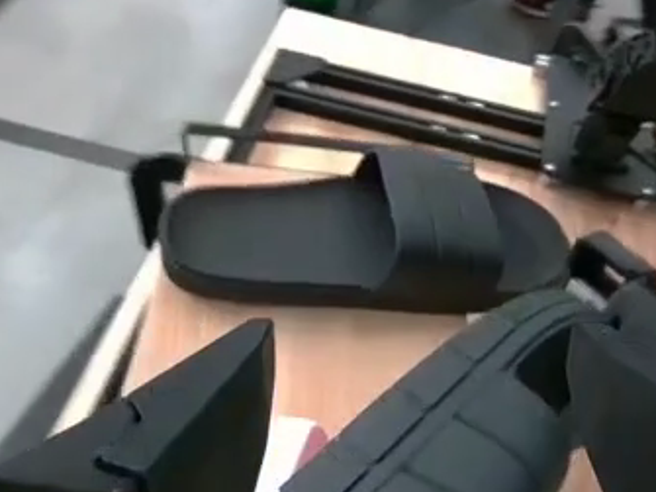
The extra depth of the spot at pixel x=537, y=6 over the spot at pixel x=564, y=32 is 1.4 meters.
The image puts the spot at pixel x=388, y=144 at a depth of 0.7 meters.
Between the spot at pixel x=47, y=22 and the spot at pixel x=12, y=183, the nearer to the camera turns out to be the spot at pixel x=12, y=183.
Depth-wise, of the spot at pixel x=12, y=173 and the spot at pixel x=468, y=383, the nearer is the spot at pixel x=468, y=383.
